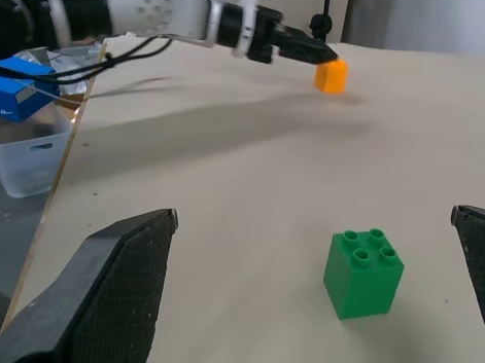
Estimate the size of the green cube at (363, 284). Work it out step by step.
Actual size ≈ 4.8 cm
Edges: (360, 231), (366, 315)
Size in the image = √((366 − 360)² + (315 − 231)²) = 84 px
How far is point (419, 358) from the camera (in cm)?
21.1
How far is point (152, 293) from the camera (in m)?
0.085
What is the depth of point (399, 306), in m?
0.240
